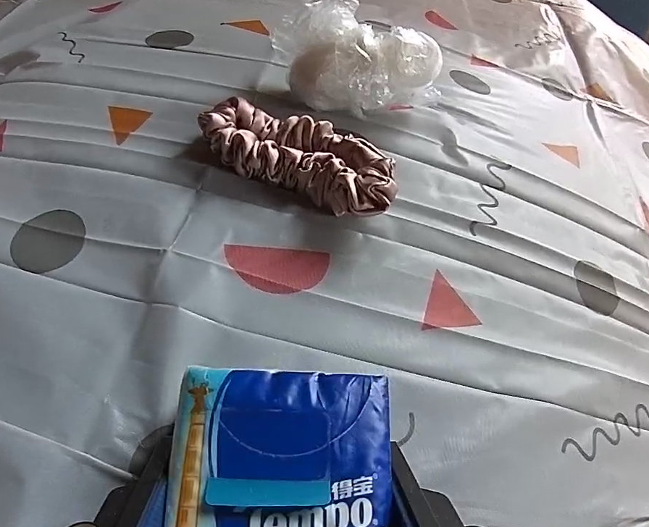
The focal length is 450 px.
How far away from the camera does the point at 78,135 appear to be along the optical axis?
7.07 inches

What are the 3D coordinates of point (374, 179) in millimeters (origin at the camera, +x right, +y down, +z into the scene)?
(19, -32, 164)

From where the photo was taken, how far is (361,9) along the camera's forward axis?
34.5 centimetres

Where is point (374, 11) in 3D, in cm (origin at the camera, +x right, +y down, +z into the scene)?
(4.9, -22.4, 34.7)

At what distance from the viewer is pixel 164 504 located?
0.268ft

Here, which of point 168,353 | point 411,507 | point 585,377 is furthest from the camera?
point 585,377

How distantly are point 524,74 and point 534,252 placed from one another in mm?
209

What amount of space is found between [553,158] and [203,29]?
23.6 cm

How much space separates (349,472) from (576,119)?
322mm

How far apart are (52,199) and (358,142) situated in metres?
0.126

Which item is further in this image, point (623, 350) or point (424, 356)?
point (623, 350)

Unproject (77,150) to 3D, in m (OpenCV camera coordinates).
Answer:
(-0.107, -0.054, 0.173)

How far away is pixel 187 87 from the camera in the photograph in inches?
8.41

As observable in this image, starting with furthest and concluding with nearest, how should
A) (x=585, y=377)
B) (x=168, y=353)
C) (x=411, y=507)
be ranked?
(x=585, y=377), (x=168, y=353), (x=411, y=507)

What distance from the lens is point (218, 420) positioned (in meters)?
0.093

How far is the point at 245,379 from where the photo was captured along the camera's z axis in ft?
0.328

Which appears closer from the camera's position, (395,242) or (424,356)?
(424,356)

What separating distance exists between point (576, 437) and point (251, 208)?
6.03 inches

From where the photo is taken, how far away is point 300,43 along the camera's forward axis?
8.02 inches

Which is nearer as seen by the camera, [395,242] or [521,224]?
[395,242]

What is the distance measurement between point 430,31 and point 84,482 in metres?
0.387

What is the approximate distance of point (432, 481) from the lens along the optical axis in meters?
0.121

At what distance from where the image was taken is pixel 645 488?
13.2 centimetres
